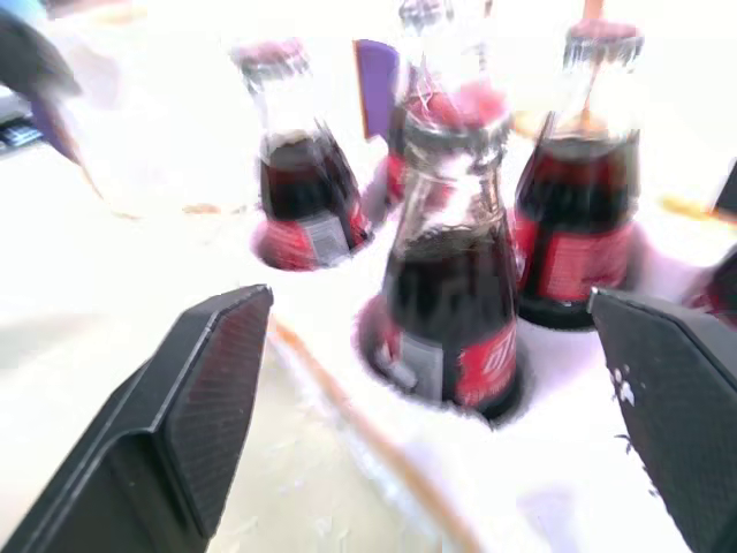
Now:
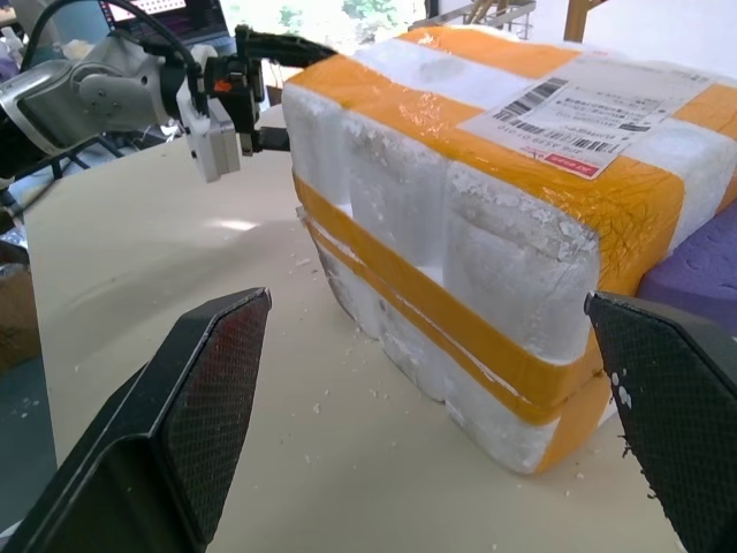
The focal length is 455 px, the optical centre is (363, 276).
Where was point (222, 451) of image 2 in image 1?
on the gripper
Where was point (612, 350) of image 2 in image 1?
on the gripper
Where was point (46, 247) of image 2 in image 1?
out of view
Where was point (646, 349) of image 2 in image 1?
on the gripper
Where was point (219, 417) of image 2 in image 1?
on the gripper
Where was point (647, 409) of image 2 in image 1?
on the gripper
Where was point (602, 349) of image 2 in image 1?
on the gripper
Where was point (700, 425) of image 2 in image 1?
on the gripper
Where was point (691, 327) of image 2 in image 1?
on the gripper
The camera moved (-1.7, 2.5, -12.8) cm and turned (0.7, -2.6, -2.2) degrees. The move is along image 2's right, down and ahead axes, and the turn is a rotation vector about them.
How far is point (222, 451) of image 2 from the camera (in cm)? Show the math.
Same point in image 1: it moves with the camera, so can't triangulate
Depth ≈ 7.4 cm
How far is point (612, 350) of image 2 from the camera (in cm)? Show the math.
Same point in image 1: it moves with the camera, so can't triangulate
Depth ≈ 9.2 cm
